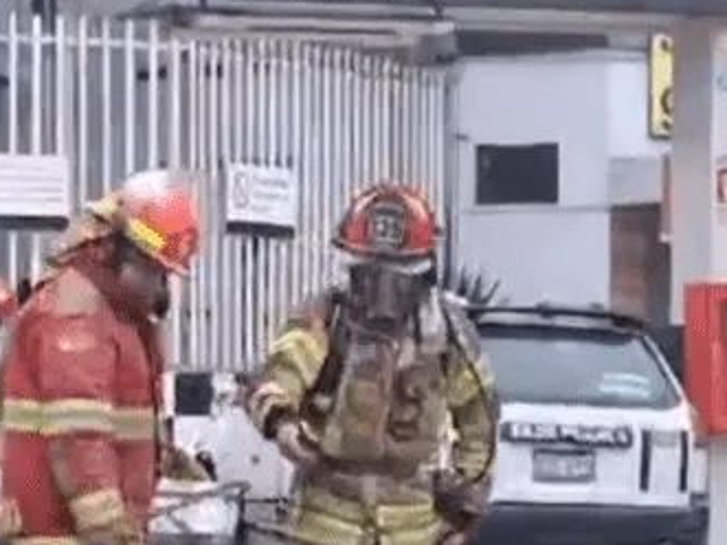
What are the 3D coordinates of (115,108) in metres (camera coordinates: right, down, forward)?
(-1.65, -1.09, 22.22)

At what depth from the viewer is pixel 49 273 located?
29.1 feet

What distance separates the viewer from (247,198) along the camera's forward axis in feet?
72.6

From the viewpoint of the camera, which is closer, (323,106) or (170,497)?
(170,497)

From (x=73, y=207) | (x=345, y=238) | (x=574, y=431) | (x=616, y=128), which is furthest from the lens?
(x=616, y=128)

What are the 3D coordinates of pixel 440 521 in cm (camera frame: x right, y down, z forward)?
(23, 76, 1014)

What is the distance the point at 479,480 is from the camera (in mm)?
10174

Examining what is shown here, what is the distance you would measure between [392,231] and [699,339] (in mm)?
7307

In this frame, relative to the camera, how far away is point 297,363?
9.98 metres

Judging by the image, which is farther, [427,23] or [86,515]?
[427,23]

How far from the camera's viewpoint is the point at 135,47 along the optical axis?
22.0 metres

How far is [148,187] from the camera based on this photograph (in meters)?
8.66

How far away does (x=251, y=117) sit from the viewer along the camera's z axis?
74.0 ft

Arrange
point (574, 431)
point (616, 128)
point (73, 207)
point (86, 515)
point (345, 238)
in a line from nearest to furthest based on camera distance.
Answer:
point (86, 515), point (345, 238), point (574, 431), point (73, 207), point (616, 128)

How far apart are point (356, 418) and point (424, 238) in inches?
23.6

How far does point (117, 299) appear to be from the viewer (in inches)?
343

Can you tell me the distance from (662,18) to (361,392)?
7.54 meters

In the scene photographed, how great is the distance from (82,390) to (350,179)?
15.1 meters

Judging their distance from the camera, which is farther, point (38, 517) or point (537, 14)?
point (537, 14)

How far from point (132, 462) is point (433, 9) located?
7.89 m

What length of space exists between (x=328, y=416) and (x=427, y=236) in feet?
2.07

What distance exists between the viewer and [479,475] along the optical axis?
10.2 meters

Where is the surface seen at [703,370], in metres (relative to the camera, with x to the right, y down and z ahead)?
(1.74, 0.50, 17.13)
